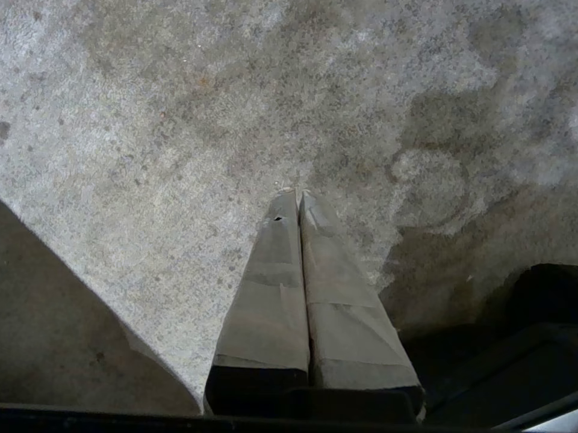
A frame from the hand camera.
(1) Tell me the distance between the camera and the point at <82, 370>. Answer in centimetres.
Solution: 54.5
(2) Measured from the camera, is the point at <75, 323> farther than the point at <173, 68>?
Solution: Yes
(3) Work out how far the point at <75, 323> is from the point at <524, 157>. Answer in centimetres.
Solution: 61.3
(4) Need depth of the point at <536, 255> from the camera. Answer in centimetres.
Solution: 51.4
(5) What's the distance to the point at <407, 154> from the camera position? Answer in centimetres.
Solution: 46.9
